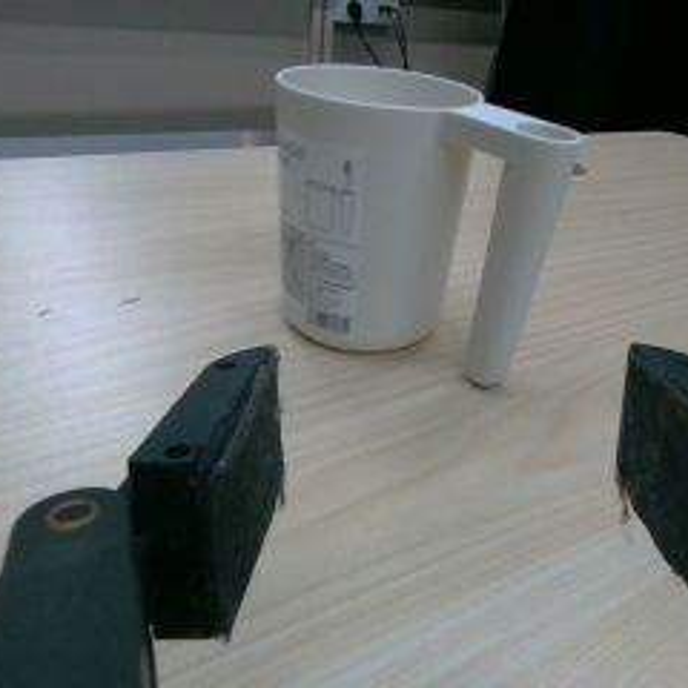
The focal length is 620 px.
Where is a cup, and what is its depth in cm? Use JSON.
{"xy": [379, 127], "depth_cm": 19.9}
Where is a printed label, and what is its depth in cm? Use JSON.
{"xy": [322, 173], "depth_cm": 21.1}
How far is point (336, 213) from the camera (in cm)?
21.7
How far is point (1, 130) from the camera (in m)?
1.389
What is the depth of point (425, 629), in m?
0.152
